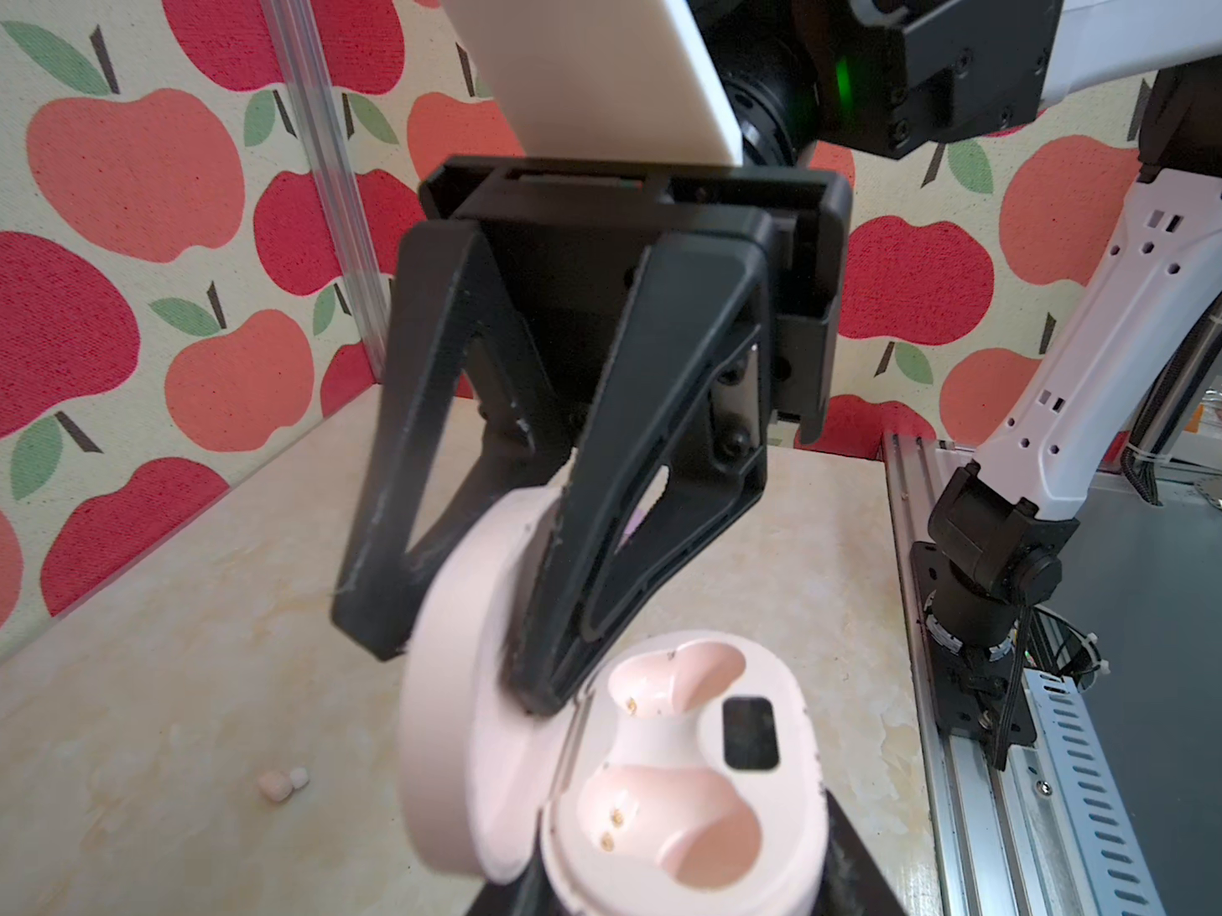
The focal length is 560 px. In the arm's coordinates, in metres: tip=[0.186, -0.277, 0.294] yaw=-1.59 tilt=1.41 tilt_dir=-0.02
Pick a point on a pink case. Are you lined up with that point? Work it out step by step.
Pink case: at (673, 785)
Spot straight below the gripper: (684, 811)
Error right in the picture ≈ -0.002 m
Error up in the picture ≈ -0.006 m (measured in the arm's xy plane; from this camera angle, the point appears above the landing spot)
Picture right, in the arm's axes = (cos(yaw), sin(yaw)) = (cos(-1.59), sin(-1.59)) = (-0.019, -1.000)
Picture up, in the arm's axes = (-sin(yaw), cos(yaw)) = (1.000, -0.019)
Move = error right × picture right + error up × picture up = -0.002 × (-0.019, -1.000) + (-0.006) × (1.000, -0.019) = (-0.006, 0.002) m
New position = tip + move = (0.186, -0.277) + (-0.006, 0.002) = (0.180, -0.275) m
Distance to move = √((-0.006)² + 0.002²) = 0.006 m
Lined up (within 0.02 m)? 0.006 < 0.02, so yes
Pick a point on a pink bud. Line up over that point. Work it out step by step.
Pink bud: at (281, 783)
Spot straight below the gripper: (684, 811)
Error right in the picture ≈ -0.258 m
Error up in the picture ≈ 0.148 m
Picture right, in the arm's axes = (cos(yaw), sin(yaw)) = (cos(-1.59), sin(-1.59)) = (-0.019, -1.000)
Picture up, in the arm's axes = (-sin(yaw), cos(yaw)) = (1.000, -0.019)
Move = error right × picture right + error up × picture up = -0.258 × (-0.019, -1.000) + 0.148 × (1.000, -0.019) = (0.153, 0.255) m
New position = tip + move = (0.186, -0.277) + (0.153, 0.255) = (0.339, -0.022) m
Distance to move = √(0.153² + 0.255²) = 0.297 m
Lined up before moving (within 0.02 m)? 0.297 ≥ 0.02, so no
